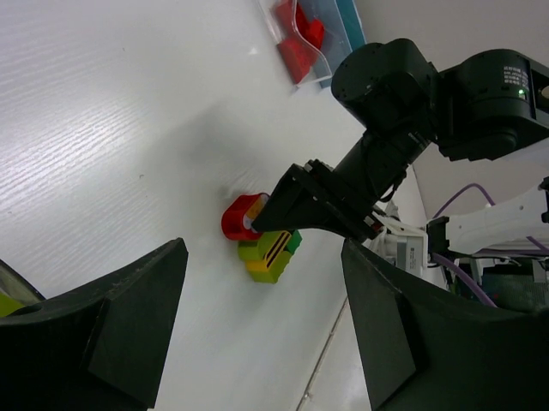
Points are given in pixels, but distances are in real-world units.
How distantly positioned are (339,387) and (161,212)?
419 mm

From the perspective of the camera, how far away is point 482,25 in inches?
26.97

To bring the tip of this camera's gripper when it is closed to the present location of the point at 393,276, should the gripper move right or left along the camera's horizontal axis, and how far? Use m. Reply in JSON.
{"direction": "right", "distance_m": 0.041}

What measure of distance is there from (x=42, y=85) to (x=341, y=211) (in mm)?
261

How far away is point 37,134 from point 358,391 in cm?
60.4

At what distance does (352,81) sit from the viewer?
0.905 feet

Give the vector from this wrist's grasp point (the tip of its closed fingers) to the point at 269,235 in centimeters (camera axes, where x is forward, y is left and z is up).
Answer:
(24.2, 0.3, -1.5)

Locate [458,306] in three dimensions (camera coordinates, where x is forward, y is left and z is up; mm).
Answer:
(72, -39, -22)

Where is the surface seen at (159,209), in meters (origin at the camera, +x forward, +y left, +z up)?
(0.316, 0.112, -0.003)

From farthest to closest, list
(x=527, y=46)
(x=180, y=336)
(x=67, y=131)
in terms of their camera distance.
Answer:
(x=527, y=46) > (x=180, y=336) > (x=67, y=131)

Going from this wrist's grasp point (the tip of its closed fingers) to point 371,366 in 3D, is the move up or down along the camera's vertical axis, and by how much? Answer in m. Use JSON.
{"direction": "down", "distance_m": 0.033}

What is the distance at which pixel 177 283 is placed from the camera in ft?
0.459

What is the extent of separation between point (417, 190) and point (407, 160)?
68.2cm

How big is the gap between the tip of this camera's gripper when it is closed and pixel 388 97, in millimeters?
188

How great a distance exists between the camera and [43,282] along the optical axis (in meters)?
0.238

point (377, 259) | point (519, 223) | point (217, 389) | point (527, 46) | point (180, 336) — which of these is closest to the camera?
point (377, 259)

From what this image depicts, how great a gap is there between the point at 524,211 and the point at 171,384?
1.671 ft

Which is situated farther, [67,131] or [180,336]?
[180,336]

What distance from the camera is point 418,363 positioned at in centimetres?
7.1

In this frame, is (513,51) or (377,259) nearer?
(377,259)

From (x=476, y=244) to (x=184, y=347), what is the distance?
0.502 metres

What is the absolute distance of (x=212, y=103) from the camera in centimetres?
38.0

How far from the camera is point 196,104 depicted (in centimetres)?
36.1

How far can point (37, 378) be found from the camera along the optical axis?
60 mm

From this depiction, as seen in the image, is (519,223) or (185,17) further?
(519,223)

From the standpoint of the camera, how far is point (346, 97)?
277 millimetres

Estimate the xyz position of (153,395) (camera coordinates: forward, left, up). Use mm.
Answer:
(113, 42, -65)
